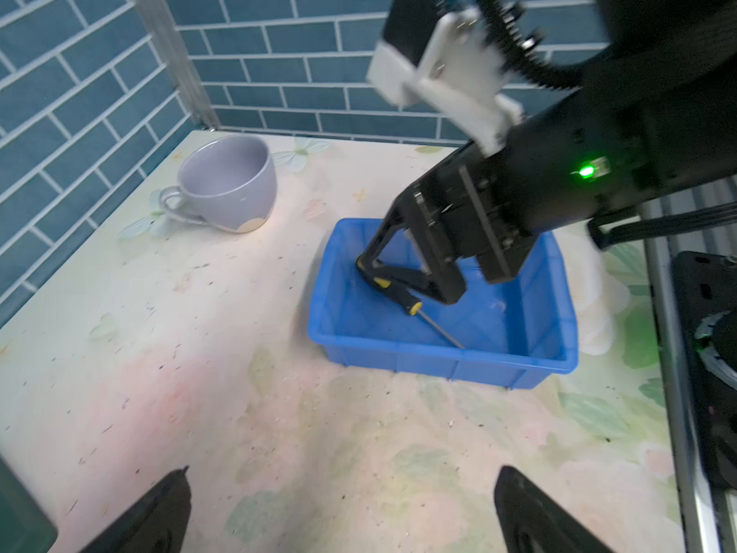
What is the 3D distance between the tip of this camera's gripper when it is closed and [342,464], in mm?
180

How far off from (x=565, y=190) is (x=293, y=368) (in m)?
0.250

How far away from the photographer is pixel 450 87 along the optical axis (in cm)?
16.0

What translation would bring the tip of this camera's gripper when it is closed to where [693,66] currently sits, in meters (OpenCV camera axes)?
(0.103, -0.113, 0.013)

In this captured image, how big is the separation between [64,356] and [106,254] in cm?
15.0

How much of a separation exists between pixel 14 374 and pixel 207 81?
1.692ft

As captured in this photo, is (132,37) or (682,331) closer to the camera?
(682,331)

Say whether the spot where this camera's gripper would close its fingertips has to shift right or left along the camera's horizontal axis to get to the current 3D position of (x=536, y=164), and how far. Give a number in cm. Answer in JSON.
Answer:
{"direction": "right", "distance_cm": 8.6}

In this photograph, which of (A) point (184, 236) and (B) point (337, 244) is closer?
(B) point (337, 244)

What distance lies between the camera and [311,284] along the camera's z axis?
352mm

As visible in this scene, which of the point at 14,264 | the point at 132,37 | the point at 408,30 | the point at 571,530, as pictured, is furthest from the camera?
the point at 132,37

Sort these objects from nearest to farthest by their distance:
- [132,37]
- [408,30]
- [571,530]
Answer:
[571,530] → [408,30] → [132,37]

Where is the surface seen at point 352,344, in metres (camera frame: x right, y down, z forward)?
(-0.014, 0.051, 0.237)

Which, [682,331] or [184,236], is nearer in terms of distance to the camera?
[682,331]

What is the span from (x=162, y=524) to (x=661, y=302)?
395 millimetres

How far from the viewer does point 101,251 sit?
16.40 inches

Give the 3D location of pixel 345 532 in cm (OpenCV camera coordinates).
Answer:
(-1.8, 18.0, 22.1)

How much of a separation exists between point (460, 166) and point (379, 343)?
5.05 inches

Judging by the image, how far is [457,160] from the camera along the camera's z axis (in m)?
0.175

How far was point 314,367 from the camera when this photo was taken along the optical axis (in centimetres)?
29.5

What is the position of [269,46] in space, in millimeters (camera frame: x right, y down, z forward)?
(-160, -339, 499)

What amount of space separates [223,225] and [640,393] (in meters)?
0.442

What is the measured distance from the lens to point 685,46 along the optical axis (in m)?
0.102

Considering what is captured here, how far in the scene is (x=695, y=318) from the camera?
28.3cm

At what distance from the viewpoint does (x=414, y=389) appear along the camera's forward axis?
27.7 cm

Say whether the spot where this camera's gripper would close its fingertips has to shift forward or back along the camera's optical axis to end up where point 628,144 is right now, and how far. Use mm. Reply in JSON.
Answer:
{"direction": "forward", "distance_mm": 41}

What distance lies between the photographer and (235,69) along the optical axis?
0.535 meters
